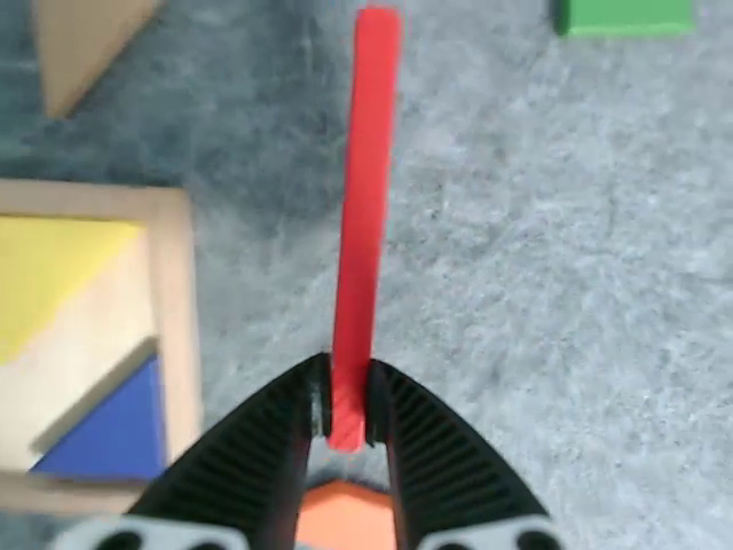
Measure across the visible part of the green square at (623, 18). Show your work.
Real span ~ 4.0 cm
Endpoints: (550, 18), (693, 18)
Apparent span = 693 - 550 = 143 px
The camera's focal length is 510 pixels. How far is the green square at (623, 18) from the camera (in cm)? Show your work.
Depth = focal length * real span / apparent span = 510 * 4.0 / 143 = 14.3 cm
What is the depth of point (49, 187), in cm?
15.7
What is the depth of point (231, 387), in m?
0.185
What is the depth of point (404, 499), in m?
0.087
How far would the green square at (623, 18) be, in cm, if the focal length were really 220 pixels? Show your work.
Depth = focal length * real span / apparent span = 220 * 4.0 / 143 = 6.2 cm
